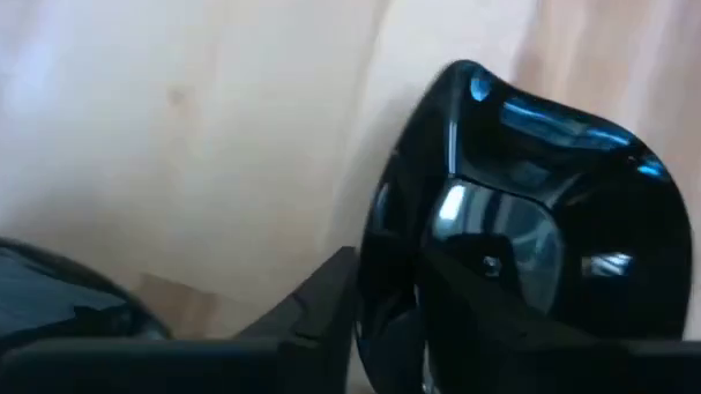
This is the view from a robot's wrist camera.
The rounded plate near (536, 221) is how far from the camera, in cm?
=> Its depth is about 9.4 centimetres.
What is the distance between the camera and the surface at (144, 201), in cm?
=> Somewhere near 10.6 centimetres.
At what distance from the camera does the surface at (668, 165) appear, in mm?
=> That's 120 millimetres.
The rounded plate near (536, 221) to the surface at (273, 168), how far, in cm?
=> That's roughly 7.3 centimetres.
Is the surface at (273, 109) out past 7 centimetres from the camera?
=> Yes.
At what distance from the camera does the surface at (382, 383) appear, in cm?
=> It's about 9.3 centimetres away.
